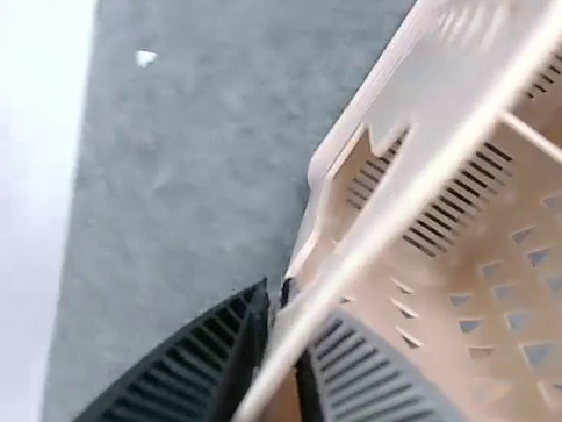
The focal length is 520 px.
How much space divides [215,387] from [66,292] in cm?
32.1

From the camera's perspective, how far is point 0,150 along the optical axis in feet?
1.09

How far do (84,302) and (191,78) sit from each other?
183mm

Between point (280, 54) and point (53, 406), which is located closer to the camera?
point (280, 54)

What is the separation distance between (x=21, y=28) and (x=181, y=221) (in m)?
0.15

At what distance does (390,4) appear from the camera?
23.3cm

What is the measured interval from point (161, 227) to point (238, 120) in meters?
0.09

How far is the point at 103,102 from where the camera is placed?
33.4cm

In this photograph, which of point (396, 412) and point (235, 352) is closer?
point (396, 412)

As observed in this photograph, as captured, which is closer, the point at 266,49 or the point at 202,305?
the point at 266,49

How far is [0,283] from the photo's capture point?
0.36 m

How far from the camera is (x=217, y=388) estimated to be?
3.81 inches

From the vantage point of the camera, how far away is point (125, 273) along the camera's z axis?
0.35 metres

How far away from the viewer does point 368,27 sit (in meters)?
0.24

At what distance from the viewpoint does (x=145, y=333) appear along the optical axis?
34.7cm

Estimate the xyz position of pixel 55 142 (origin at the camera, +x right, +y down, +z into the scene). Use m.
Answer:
(-0.153, -0.046, 0.359)

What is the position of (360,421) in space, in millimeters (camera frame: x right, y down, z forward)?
(13, 34, 85)
